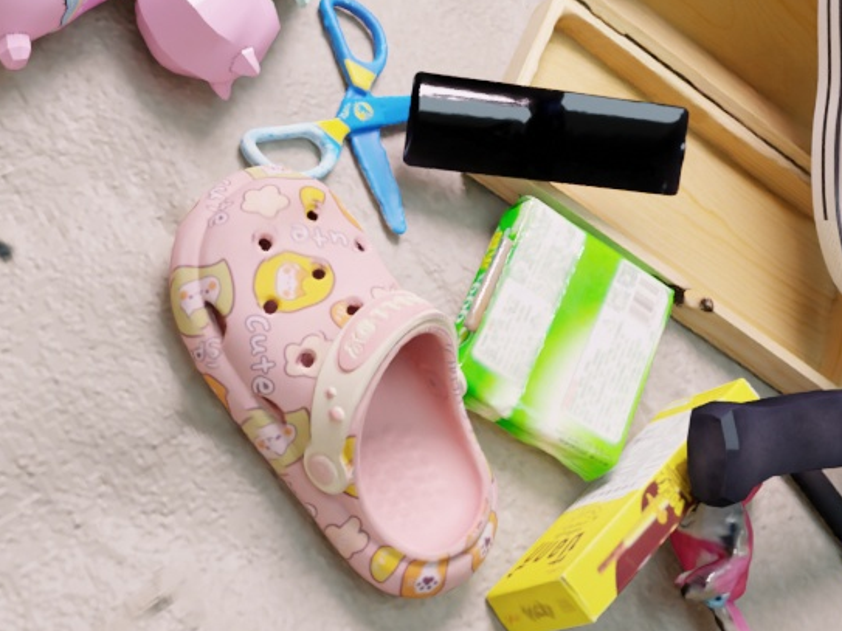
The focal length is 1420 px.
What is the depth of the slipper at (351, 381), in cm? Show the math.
Edges: (204, 196), (487, 555)
Physical size across the line of sight ≈ 18.8 cm
Apparent size = √((487 − 204)² + (555 − 196)²) = 457 px
Depth = focal length × physical size ÷ apparent size = 1420 × 18.8 ÷ 457 = 58.4 cm
